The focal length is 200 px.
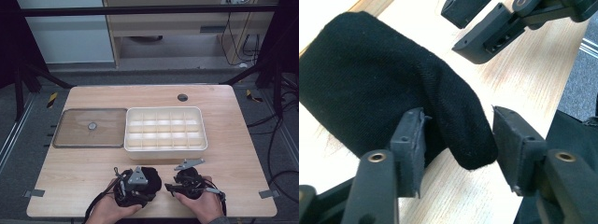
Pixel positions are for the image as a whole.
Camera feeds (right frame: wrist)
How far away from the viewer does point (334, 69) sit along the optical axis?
0.343 feet

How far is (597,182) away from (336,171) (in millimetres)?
135

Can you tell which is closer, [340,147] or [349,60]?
[349,60]

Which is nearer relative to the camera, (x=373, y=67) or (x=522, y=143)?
(x=522, y=143)

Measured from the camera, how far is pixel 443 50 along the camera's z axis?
0.586 ft

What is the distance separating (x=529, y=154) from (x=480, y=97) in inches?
3.83

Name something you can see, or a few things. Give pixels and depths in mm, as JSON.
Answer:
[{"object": "plain black knitted cloth", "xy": [379, 88], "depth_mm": 110}]

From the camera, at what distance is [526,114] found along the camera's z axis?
16.6 centimetres

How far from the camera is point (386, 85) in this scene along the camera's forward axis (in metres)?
0.109

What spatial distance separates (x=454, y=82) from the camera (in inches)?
3.51

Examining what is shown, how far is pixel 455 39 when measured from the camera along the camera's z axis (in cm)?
18.6

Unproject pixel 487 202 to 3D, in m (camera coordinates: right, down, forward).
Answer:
(0.026, 0.060, 0.136)

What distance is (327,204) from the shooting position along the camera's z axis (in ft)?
0.200

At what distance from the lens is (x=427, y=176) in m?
0.136

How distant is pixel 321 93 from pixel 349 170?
54 millimetres

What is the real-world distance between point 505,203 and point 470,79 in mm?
97

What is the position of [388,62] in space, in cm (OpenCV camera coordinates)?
(-3.2, -2.6, 10.4)

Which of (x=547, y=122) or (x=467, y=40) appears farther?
(x=547, y=122)
